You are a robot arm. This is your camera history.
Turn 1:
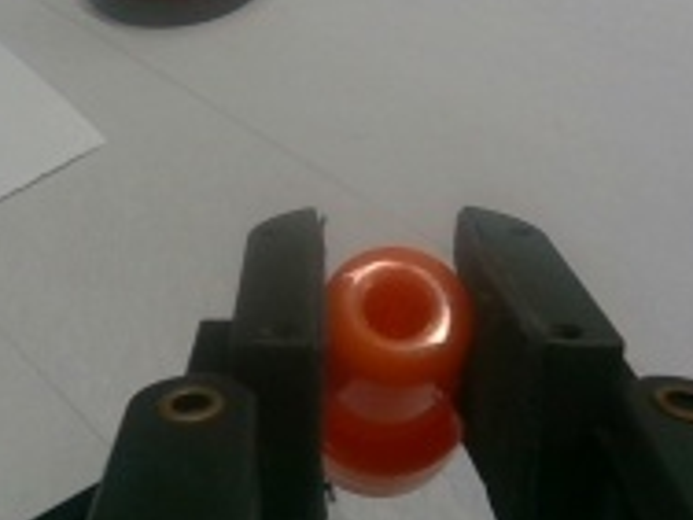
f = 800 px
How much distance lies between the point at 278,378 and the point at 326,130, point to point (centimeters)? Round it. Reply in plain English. Straight-line distance, the point at 278,378 to the point at 326,130: 17 centimeters.
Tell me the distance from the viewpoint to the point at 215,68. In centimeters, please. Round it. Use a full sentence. The point at 215,68 is at a depth of 26 centimeters.
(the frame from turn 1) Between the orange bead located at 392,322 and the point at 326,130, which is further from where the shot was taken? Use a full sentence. In terms of distance to the camera, between the point at 326,130 and the orange bead located at 392,322 the larger belongs to the point at 326,130.
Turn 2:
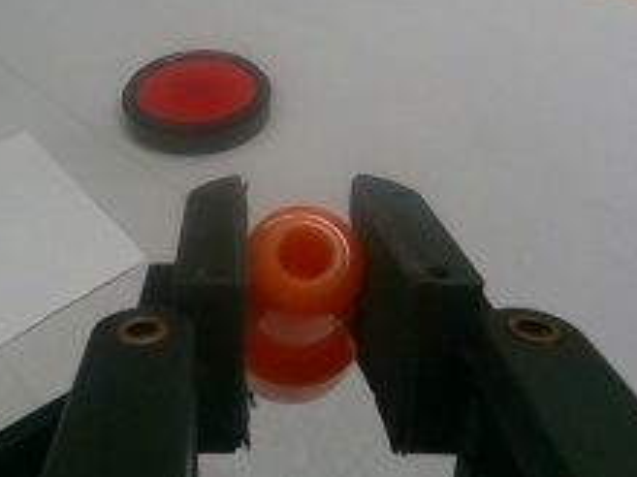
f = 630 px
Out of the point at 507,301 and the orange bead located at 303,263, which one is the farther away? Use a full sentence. Between the point at 507,301 and the orange bead located at 303,263, the more distant from the lens is the point at 507,301.
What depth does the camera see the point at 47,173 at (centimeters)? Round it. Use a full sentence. Relative to the camera, the point at 47,173 sits at a depth of 26 centimeters.
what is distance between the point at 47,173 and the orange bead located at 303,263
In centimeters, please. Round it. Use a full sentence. The Euclidean distance from the point at 47,173 to the orange bead located at 303,263 measures 20 centimeters.
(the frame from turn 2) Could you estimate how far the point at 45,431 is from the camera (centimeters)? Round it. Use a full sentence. The depth of the point at 45,431 is 7 centimeters.
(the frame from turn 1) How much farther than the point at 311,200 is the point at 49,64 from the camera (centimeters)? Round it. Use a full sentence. The range offset of the point at 49,64 beyond the point at 311,200 is 5 centimeters.
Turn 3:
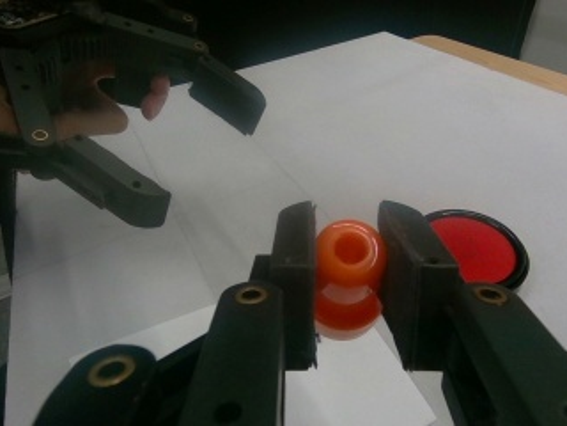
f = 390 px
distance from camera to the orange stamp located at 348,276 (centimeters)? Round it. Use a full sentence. The orange stamp located at 348,276 sits 9 centimeters from the camera.
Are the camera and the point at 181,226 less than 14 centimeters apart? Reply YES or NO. NO
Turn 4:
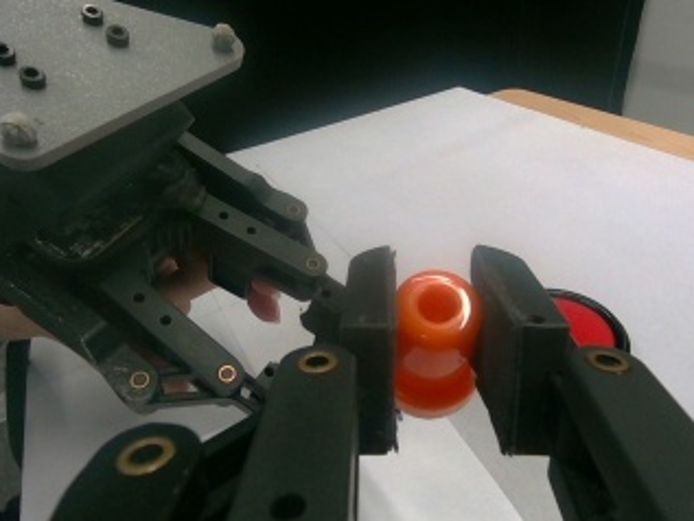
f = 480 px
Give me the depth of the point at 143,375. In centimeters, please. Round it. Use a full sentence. Seen from the camera, the point at 143,375 lies at a depth of 13 centimeters.
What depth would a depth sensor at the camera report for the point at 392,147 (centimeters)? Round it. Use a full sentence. The picture puts the point at 392,147 at a depth of 47 centimeters.
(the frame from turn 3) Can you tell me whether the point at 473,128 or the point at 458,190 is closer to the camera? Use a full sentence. From the camera's viewpoint, the closer of the point at 473,128 and the point at 458,190 is the point at 458,190.
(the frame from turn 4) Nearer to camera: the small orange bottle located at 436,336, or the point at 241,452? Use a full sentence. Between the small orange bottle located at 436,336 and the point at 241,452, the lens is nearest to the point at 241,452.
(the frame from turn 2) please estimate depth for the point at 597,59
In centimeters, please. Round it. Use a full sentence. The range from the camera to the point at 597,59 is 33 centimeters.
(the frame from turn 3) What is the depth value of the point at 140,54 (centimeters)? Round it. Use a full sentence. The depth of the point at 140,54 is 18 centimeters.
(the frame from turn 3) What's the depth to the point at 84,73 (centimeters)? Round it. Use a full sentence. The distance between the camera and the point at 84,73 comes out to 20 centimeters.
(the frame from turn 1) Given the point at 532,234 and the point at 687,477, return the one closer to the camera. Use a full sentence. Between the point at 532,234 and the point at 687,477, the one that comes first in depth is the point at 687,477.
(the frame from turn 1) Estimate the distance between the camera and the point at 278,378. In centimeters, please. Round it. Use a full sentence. As far as I can tell, the point at 278,378 is 8 centimeters from the camera.
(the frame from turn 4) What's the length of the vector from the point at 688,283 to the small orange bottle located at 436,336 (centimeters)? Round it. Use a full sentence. The distance of the point at 688,283 from the small orange bottle located at 436,336 is about 25 centimeters.
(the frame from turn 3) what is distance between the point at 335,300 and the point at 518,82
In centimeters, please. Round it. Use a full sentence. Measured in 3D, the distance from the point at 335,300 to the point at 518,82 is 42 centimeters.
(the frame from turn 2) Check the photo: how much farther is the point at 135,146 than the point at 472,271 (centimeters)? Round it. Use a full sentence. The point at 135,146 is more remote from the camera than the point at 472,271 by 19 centimeters.
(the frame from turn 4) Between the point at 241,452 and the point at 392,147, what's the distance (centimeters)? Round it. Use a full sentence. The actual distance between the point at 241,452 and the point at 392,147 is close to 43 centimeters.
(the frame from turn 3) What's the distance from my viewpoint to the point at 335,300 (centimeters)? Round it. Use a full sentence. Seen from the camera, the point at 335,300 lies at a depth of 9 centimeters.
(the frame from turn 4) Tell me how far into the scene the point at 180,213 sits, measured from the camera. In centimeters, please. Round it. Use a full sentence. The point at 180,213 sits 15 centimeters from the camera.
